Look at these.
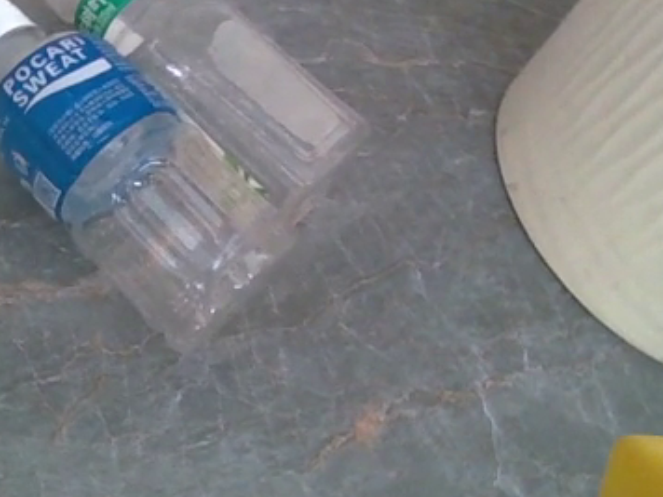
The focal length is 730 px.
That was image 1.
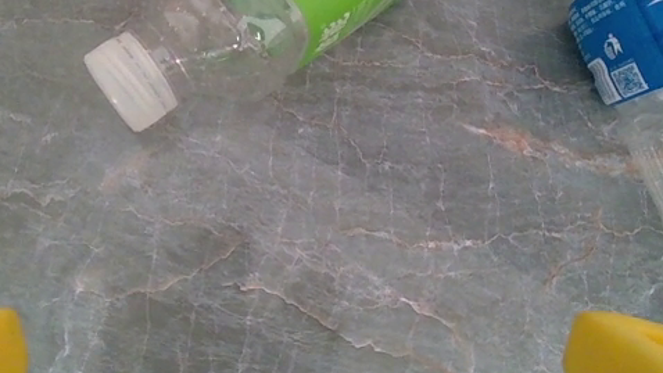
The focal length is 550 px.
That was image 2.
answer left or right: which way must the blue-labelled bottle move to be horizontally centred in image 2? left
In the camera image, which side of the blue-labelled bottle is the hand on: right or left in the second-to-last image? right
